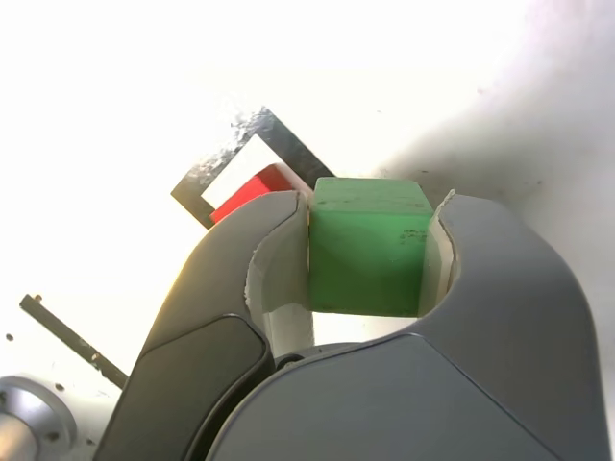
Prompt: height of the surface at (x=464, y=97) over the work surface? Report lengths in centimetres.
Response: Its height is 0.0 centimeters.

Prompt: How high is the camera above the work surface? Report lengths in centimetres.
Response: The camera is at 24.7 centimeters.

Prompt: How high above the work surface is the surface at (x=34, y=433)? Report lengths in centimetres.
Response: Its height is 2.2 centimeters.

